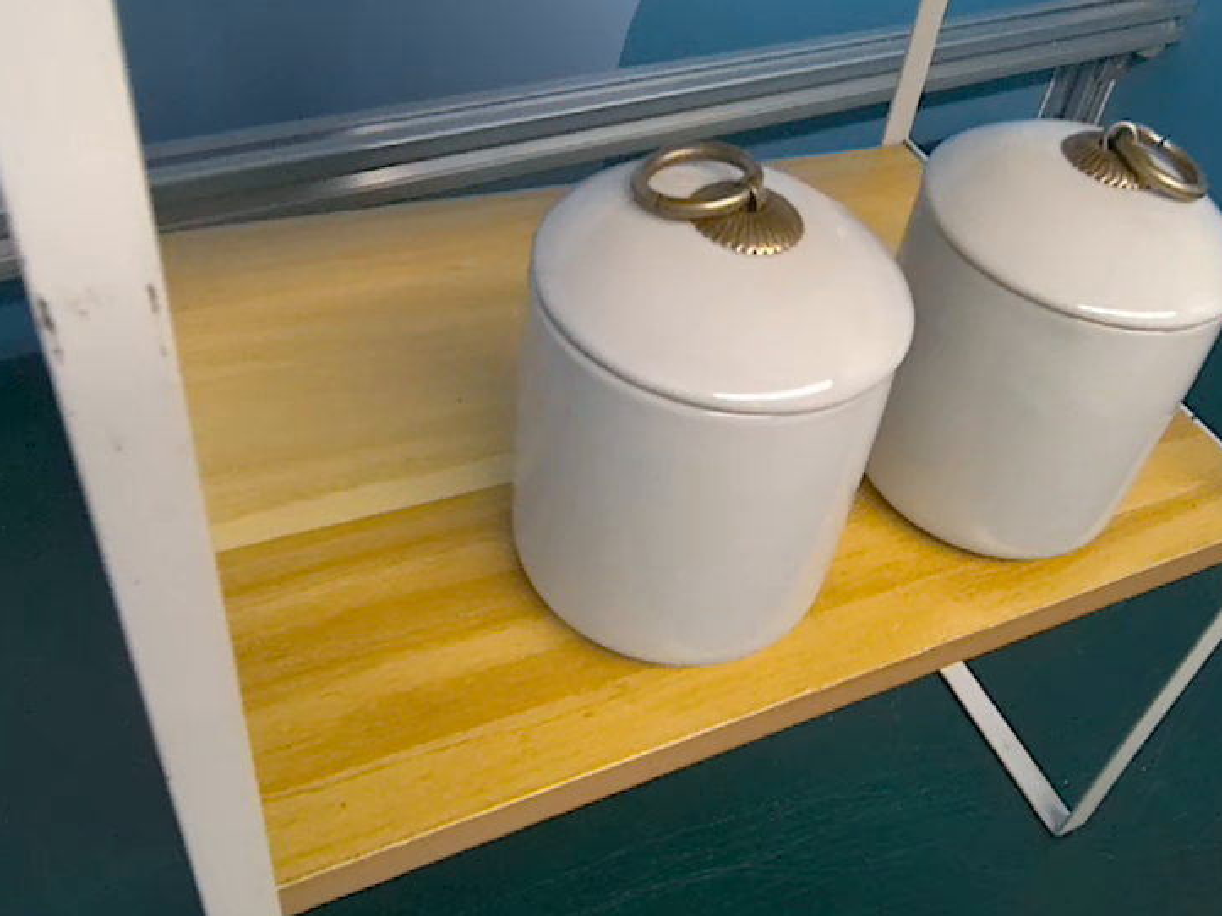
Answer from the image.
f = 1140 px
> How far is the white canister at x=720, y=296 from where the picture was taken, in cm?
20
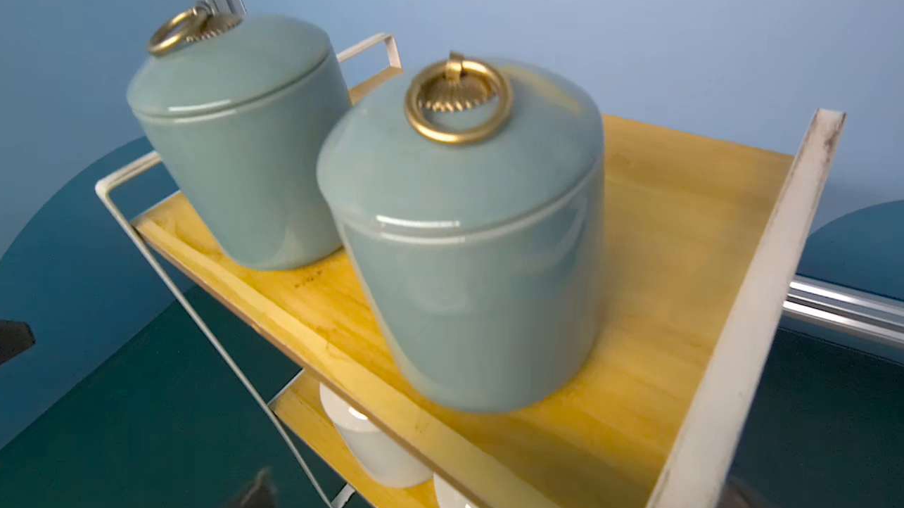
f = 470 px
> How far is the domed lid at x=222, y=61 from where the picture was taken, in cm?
16
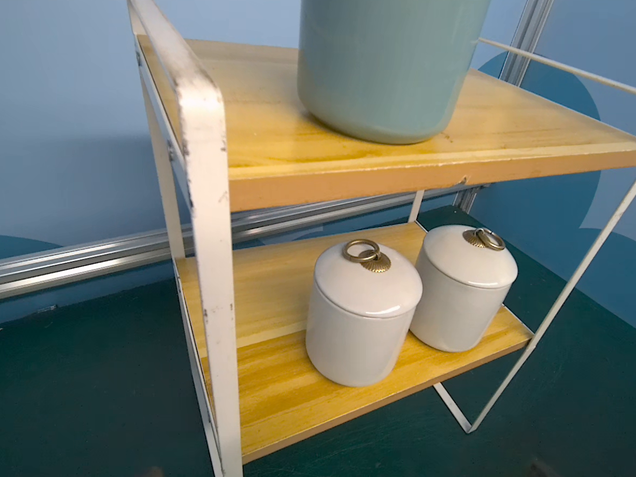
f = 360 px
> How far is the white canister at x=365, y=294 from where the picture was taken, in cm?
22
